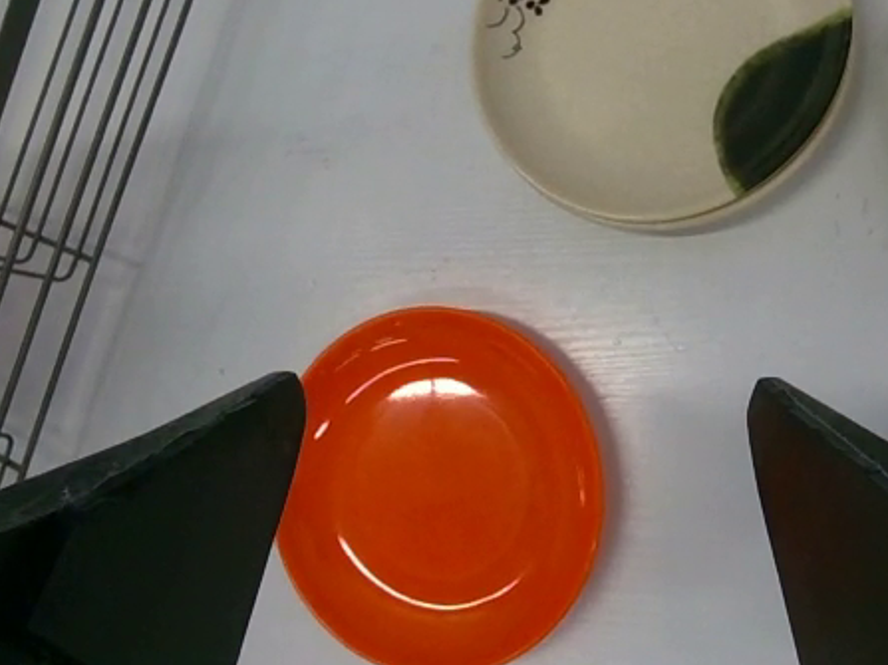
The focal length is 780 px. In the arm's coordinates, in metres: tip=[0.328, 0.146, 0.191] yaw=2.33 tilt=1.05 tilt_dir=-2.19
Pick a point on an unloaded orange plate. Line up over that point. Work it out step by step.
Unloaded orange plate: at (445, 491)
Where the gripper would land: (678, 403)
Offset right in the picture ≈ -0.099 m
Offset up in the picture ≈ -0.037 m
Picture right, in the arm's axes = (cos(yaw), sin(yaw)) = (cos(2.33), sin(2.33)) = (-0.688, 0.725)
Picture up, in the arm's axes = (-sin(yaw), cos(yaw)) = (-0.725, -0.688)
Move = offset right × picture right + offset up × picture up = -0.099 × (-0.688, 0.725) + (-0.037) × (-0.725, -0.688) = (0.095, -0.046) m
Goal = tip + move = (0.328, 0.146) + (0.095, -0.046) = (0.423, 0.100) m
Length of the move = √(0.095² + (-0.046)²) = 0.106 m
Already lined up (within 0.02 m)? 0.106 ≥ 0.02, so no
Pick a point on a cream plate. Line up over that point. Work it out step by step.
Cream plate: at (664, 34)
Where the gripper would land: (678, 403)
Offset right in the picture ≈ -0.001 m
Offset up in the picture ≈ 0.153 m
Picture right, in the arm's axes = (cos(yaw), sin(yaw)) = (cos(2.33), sin(2.33)) = (-0.688, 0.725)
Picture up, in the arm's axes = (-sin(yaw), cos(yaw)) = (-0.725, -0.688)
Move = offset right × picture right + offset up × picture up = -0.001 × (-0.688, 0.725) + 0.153 × (-0.725, -0.688) = (-0.110, -0.106) m
Goal = tip + move = (0.328, 0.146) + (-0.110, -0.106) = (0.218, 0.040) m
Length of the move = √((-0.110)² + (-0.106)²) = 0.153 m
Already lined up (within 0.02 m)? 0.153 ≥ 0.02, so no
